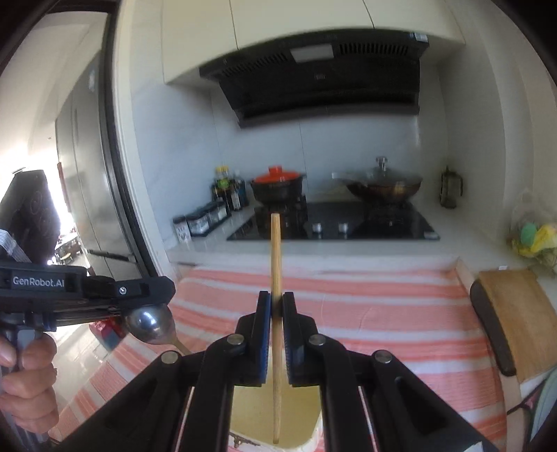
Find the depth of the orange lid at (277, 175). Measure in cm.
Approximately 81.3 centimeters
How much is the distance from the lidded wok at (383, 184) to the spot at (434, 123)? Measure in cm.
Approximately 61.3 centimeters
Give me the range from the camera to the lidded wok at (383, 184). Measure in cm.
Approximately 60.1 centimeters
Tell me if the spot at (130, 376) is beyond 20 centimeters from the camera. True or false?
True
Find the depth of the pink-and-white striped cloth at (383, 313). Measure in cm.
Approximately 41.3 centimeters
I'm checking: the spot at (223, 143) further than 60 centimeters from the camera? True or false?
True
I'd like to know which is nearer the camera: the spot at (203, 299) or the spot at (434, 128).
The spot at (203, 299)
Distance of the spot at (114, 140) relative to the pink-and-white striped cloth at (383, 313)? Measure in cm.
Approximately 98.3 centimeters
